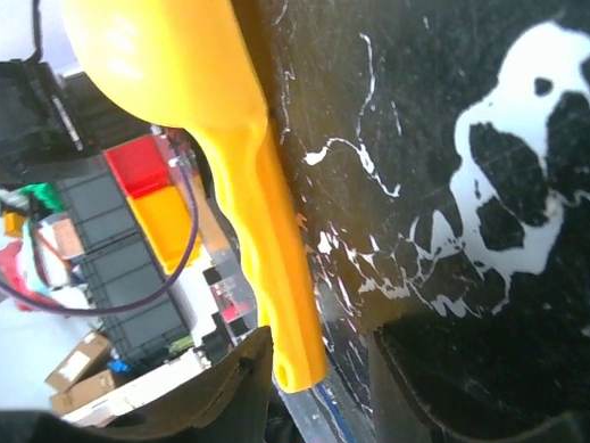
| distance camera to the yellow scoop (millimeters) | 119 |
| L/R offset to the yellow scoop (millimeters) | left by 40 |
